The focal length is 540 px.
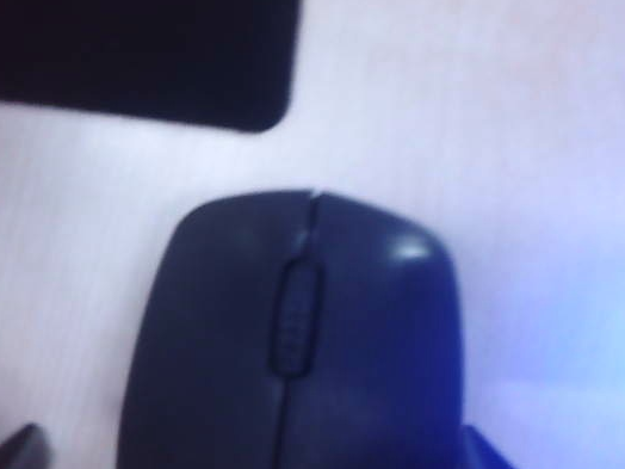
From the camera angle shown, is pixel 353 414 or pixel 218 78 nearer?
pixel 353 414

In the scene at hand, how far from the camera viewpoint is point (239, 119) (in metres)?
0.12

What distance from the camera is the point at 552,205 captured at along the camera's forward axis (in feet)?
0.36

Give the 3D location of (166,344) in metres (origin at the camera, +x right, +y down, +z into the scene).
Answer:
(-0.027, 0.020, 0.099)

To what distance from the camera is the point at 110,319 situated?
4.77 inches

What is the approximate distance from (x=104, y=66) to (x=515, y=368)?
0.11 m

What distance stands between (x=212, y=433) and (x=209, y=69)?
0.239ft

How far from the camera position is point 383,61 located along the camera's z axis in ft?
0.37

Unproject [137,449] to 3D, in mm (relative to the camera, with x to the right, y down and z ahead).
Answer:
(-32, 39, 100)

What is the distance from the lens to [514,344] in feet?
0.37

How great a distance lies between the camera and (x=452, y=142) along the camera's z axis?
0.11 m

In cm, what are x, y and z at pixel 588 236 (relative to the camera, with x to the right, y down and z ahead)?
(5.5, 0.0, 11.1)

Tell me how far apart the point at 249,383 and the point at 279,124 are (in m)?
0.05

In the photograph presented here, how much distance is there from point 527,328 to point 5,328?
11.5cm

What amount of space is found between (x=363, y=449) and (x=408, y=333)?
0.02 meters

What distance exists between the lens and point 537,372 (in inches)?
4.45

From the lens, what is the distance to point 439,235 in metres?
0.11

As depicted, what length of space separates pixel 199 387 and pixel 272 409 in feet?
0.04

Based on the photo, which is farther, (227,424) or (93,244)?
(93,244)

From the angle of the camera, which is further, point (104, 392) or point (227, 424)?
point (104, 392)

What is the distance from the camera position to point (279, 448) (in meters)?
0.09
